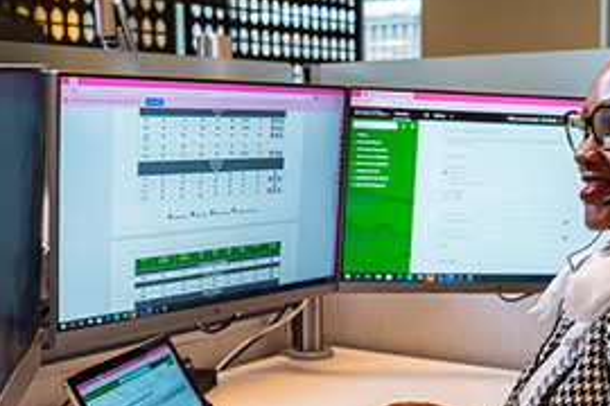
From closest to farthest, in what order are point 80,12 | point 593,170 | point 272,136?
1. point 593,170
2. point 272,136
3. point 80,12

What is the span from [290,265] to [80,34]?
4465 mm

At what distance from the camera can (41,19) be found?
5555 millimetres

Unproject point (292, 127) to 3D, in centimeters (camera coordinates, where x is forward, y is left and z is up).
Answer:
(158, 2, 11)

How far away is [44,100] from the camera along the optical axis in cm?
122

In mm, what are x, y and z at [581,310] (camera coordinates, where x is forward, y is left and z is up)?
(1093, -296, -114)

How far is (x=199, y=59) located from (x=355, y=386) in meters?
0.72

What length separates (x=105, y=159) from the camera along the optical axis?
1312mm

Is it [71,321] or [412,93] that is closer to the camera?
[71,321]

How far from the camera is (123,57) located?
2.02m

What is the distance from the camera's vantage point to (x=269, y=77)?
2262mm

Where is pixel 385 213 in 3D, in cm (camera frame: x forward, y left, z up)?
(173, -13, -2)

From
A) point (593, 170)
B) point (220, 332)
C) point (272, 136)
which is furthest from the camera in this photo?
point (220, 332)

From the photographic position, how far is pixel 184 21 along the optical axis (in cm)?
622

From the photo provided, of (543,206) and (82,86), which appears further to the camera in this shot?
(543,206)

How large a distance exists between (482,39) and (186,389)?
21.5 ft

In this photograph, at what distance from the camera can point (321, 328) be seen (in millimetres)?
2103

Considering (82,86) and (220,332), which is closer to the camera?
(82,86)

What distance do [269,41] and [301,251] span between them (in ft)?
16.7

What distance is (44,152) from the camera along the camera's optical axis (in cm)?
124

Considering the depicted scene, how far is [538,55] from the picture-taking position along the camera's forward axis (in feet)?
6.67

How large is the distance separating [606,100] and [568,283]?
214mm

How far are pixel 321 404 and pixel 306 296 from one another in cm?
20
